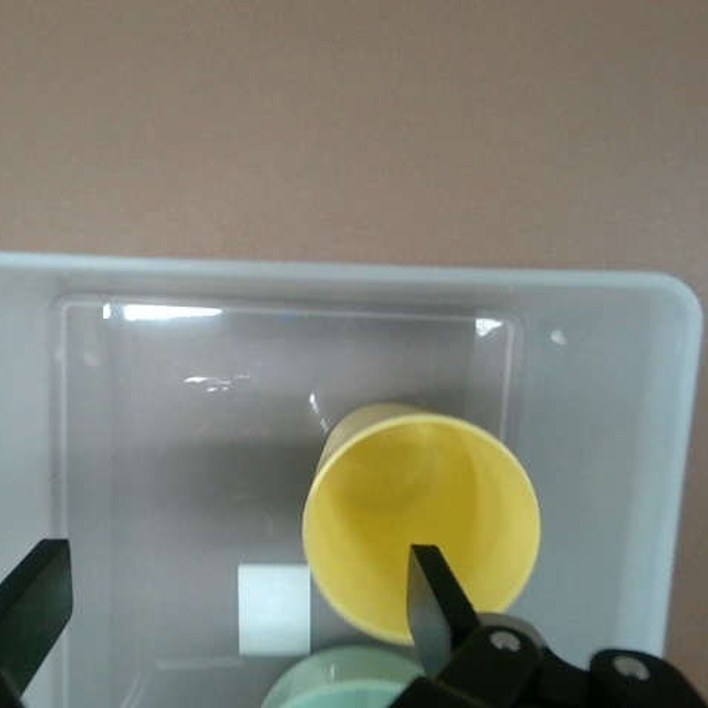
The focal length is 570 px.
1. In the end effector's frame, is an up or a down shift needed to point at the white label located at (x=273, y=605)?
down
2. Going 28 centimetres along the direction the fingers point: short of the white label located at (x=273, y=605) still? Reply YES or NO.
NO
